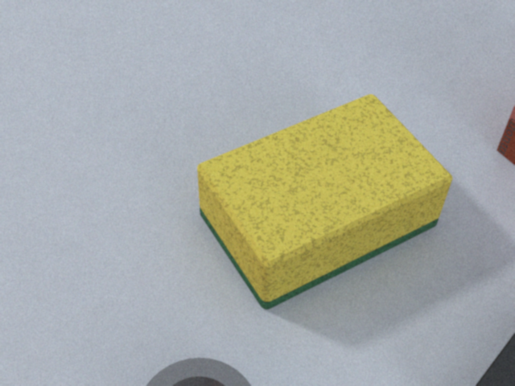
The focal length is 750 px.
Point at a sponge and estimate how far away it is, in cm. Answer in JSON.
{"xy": [320, 198], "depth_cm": 34.0}
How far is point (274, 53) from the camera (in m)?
0.459
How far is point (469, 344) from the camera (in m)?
0.338
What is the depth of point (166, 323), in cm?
34.1
